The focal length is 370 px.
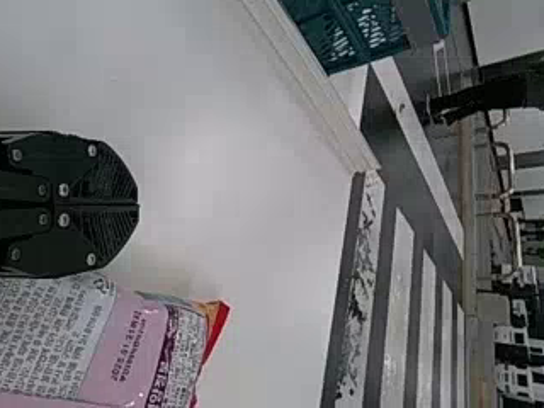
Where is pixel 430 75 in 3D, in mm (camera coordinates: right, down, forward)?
(2106, -1713, 5004)

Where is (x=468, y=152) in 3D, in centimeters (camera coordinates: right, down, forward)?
(339.8, -90.4, 657.2)

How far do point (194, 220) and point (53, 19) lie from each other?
0.551 feet

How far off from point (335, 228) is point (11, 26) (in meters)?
0.411

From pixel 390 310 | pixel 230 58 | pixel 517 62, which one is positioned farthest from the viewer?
pixel 517 62

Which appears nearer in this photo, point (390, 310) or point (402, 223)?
point (390, 310)

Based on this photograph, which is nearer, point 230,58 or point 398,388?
point 230,58

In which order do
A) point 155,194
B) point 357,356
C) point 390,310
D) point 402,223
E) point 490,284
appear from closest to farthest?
1. point 155,194
2. point 357,356
3. point 390,310
4. point 402,223
5. point 490,284

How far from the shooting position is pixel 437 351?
406.6 centimetres

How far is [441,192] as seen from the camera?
4905 millimetres

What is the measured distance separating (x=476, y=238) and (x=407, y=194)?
3.378m

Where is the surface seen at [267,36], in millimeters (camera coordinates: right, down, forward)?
(-5, -178, 391)

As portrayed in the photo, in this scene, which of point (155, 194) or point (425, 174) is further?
point (425, 174)

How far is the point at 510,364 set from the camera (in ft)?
24.054

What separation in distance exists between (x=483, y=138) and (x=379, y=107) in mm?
5750

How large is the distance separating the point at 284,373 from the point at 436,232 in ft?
14.789

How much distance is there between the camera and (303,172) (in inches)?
17.72

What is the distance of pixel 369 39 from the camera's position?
0.439 metres

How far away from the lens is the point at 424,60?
4.762 m

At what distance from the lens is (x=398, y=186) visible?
337.0 cm

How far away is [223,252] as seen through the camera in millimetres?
326

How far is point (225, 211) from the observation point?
1.092ft

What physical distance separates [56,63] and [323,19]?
0.306m
